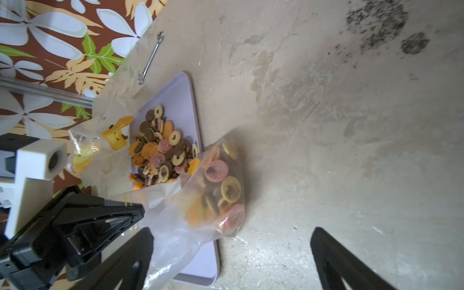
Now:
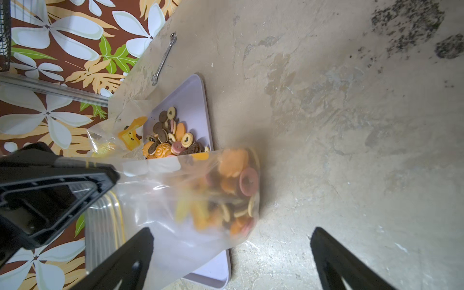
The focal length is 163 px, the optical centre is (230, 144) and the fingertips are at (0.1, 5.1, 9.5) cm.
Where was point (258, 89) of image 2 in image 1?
[244, 86]
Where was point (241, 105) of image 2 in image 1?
[228, 102]
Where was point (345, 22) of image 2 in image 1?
[323, 22]
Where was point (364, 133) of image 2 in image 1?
[342, 124]
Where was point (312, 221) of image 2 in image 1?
[297, 211]
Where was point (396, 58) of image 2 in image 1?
[368, 54]
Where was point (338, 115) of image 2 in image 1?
[318, 108]
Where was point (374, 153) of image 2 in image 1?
[351, 143]
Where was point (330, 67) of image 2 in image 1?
[311, 63]
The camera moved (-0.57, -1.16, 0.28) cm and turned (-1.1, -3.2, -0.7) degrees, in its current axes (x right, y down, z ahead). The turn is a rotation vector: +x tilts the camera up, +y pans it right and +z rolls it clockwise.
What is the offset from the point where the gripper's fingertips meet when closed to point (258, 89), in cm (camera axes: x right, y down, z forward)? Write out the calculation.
Match in image 1: (244, 86)
Lens distortion: small
With the camera's turn undone = (244, 86) rotated by (1.1, 3.2, 0.7) degrees = (254, 82)
Shift in y = 82 - 89 = -7 px, too small to triangulate
Estimated depth ≈ 26.0 cm
Right of the camera ≈ 4.4 cm
Down from the camera ≈ -8.1 cm
From the fingertips = (right, down, depth) - fingertips = (4.4, -8.1, 26.0) - (0.1, 5.1, 9.5) = (4.3, -13.2, 16.5) cm
Between the fingers? no
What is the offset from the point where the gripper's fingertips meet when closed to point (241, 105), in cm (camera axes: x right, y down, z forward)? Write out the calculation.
Match in image 1: (228, 102)
Lens distortion: small
With the camera's turn undone = (228, 102) rotated by (1.1, 3.2, 0.7) degrees = (238, 99)
Shift in y = 99 - 105 = -6 px, too small to triangulate
Estimated depth ≈ 28.0 cm
Right of the camera ≈ 1.8 cm
Down from the camera ≈ -6.2 cm
From the fingertips = (right, down, depth) - fingertips = (1.8, -6.2, 28.0) - (0.1, 5.1, 9.5) = (1.7, -11.3, 18.5) cm
Between the fingers? no
